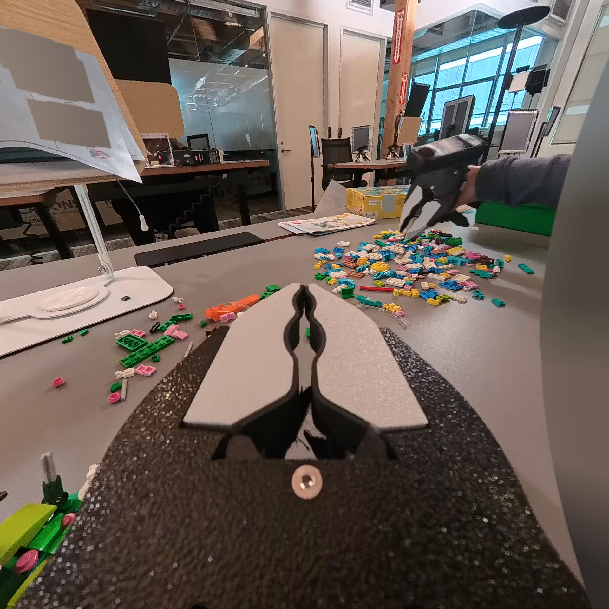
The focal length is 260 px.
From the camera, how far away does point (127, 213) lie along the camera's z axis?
164.0cm

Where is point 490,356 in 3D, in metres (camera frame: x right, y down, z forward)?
(0.171, 0.048, 0.235)

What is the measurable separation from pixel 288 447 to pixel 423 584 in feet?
0.47

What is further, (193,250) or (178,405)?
(193,250)

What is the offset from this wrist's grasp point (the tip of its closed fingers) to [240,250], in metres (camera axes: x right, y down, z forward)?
(-0.131, -0.101, 0.380)

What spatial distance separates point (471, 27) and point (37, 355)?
6.54 m

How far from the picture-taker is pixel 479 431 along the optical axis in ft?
0.20

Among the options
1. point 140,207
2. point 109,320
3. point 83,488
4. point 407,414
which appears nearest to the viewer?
point 407,414

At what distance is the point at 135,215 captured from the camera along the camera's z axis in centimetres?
159.9

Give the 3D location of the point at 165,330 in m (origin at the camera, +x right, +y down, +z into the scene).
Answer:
(-0.153, 0.029, 0.283)

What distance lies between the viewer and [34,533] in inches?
4.75

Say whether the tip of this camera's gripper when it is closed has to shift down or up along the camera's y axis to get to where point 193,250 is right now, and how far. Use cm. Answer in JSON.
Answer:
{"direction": "up", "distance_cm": 10.6}

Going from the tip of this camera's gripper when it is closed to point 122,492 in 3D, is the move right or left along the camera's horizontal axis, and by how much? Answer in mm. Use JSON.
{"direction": "left", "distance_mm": 37}

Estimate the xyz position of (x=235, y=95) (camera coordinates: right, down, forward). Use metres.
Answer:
(-0.916, -2.769, 3.392)

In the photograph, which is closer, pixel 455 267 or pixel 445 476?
pixel 445 476

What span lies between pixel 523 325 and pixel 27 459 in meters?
0.44

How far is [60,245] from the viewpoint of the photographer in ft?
5.12

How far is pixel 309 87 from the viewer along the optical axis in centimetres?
385.8

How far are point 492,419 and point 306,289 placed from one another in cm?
17.2

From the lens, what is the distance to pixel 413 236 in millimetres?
528

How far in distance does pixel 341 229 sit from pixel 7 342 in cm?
57.6

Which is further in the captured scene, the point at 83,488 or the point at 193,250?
the point at 193,250

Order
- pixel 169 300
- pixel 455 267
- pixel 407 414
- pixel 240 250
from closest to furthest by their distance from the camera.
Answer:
1. pixel 407 414
2. pixel 169 300
3. pixel 455 267
4. pixel 240 250

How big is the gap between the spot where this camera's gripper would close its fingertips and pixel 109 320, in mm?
297

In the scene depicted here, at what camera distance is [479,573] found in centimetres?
3.9

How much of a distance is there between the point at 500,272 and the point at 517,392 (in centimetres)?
25.4

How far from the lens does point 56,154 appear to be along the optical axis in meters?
0.27
